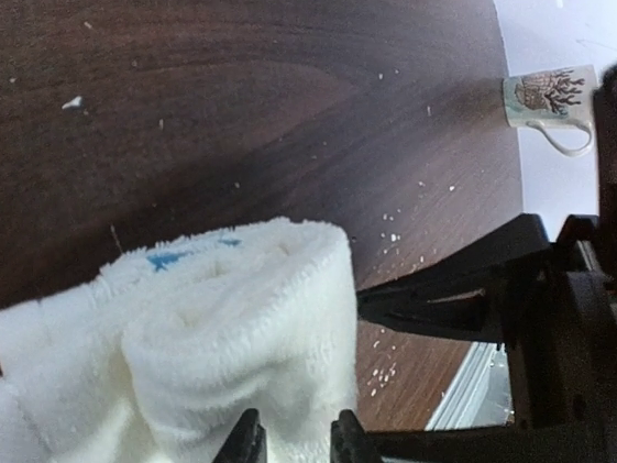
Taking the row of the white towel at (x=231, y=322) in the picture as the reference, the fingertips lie below it.
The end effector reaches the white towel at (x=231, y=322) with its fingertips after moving 2 centimetres to the left, 4 centimetres up and 0 centimetres forward.
